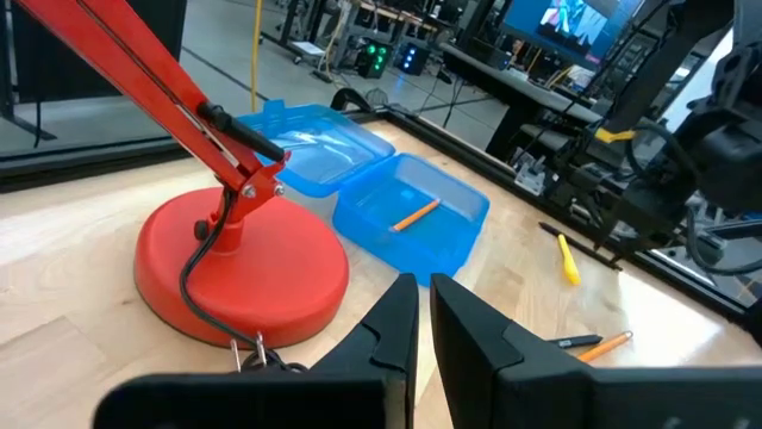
Q1. What's the distance from the claw tips to the orange pencil at (607, 346)? Give it in centimetres.
A1. 38.4 cm

